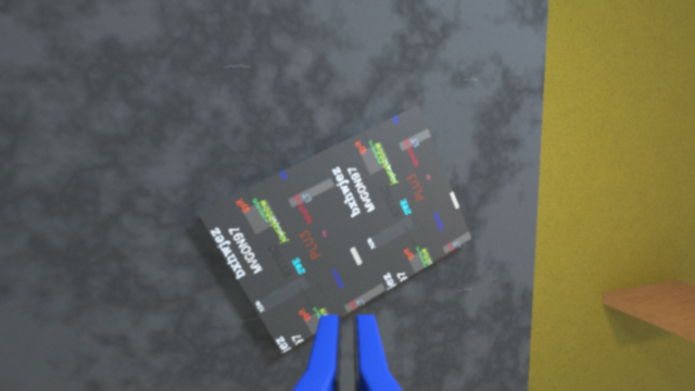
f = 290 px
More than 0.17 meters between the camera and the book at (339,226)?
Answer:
yes
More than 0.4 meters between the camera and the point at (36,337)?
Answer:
no
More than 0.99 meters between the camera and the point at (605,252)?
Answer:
yes
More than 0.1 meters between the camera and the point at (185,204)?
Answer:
yes
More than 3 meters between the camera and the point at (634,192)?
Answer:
no
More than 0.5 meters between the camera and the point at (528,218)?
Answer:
no
